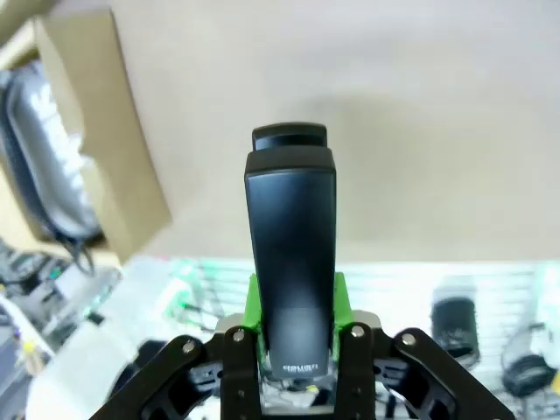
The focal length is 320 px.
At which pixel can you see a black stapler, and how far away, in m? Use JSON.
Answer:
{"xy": [290, 227], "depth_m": 0.104}

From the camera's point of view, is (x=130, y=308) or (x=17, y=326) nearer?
(x=130, y=308)

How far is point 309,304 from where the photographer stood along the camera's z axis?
113 millimetres

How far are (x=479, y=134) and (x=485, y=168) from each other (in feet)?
0.089

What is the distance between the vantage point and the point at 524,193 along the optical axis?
196 millimetres

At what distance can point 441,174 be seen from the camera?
21.5cm

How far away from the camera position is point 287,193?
0.326 ft

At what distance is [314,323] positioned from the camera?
11.6 centimetres

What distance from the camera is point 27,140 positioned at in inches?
9.71

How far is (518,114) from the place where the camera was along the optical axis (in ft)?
0.557

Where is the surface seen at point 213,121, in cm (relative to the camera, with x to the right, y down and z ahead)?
(-5.5, -8.0, 25.4)

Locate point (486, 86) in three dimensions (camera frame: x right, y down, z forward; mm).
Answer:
(139, -88, 170)

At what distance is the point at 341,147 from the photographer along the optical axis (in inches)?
9.13

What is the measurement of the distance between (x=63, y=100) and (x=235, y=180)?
0.551ft

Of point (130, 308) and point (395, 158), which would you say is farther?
point (130, 308)

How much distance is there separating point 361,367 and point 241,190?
0.217 meters

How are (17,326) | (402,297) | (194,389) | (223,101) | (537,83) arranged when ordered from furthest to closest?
(17,326)
(402,297)
(223,101)
(537,83)
(194,389)

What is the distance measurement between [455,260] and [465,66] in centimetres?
16.1
